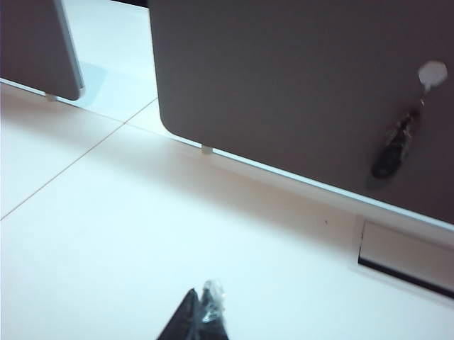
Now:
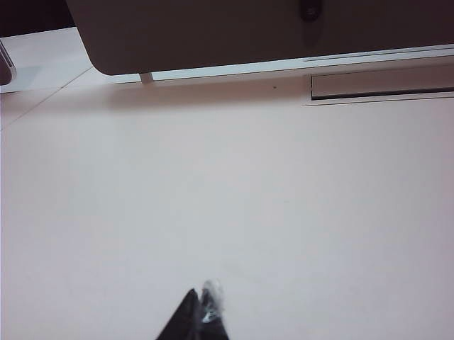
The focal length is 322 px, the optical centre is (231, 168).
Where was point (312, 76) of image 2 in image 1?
[365, 220]
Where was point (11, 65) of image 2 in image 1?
[82, 87]
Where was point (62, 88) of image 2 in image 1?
[124, 123]
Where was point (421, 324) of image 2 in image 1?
out of view
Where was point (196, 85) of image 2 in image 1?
[251, 180]
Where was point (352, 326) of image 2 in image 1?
out of view
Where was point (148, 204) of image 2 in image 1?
out of view
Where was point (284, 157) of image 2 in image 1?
out of view
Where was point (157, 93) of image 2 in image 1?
[213, 176]
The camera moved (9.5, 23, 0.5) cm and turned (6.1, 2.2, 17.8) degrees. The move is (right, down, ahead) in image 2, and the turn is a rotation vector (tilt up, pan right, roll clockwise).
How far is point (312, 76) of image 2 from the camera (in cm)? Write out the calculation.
Match in image 1: (365, 220)
Lens distortion: small
With the camera's turn undone = (365, 220) rotated by (-6.1, -2.2, -17.8) degrees = (368, 212)
Shift in y = 212 - 76 = 136 px
Pixels from centre = 212 - 168 = 44 px
Depth = (focal length * move down - pixels from centre * move ahead) / shift = (322 * 23 - 44 * 0.5) / 136 = (7406 - 22) / 136 = 7384 / 136 = 54.3 cm
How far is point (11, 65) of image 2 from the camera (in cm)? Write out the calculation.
Match in image 1: (82, 87)
Lens distortion: small
With the camera's turn undone = (82, 87) rotated by (-6.1, -2.2, -17.8) degrees = (56, 172)
Shift in y = 172 - 65 = 107 px
Pixels from centre = 172 - 168 = 4 px
Depth = (focal length * move down - pixels from centre * move ahead) / shift = (322 * 23 - 4 * 0.5) / 107 = (7406 - 2) / 107 = 7404 / 107 = 69.2 cm
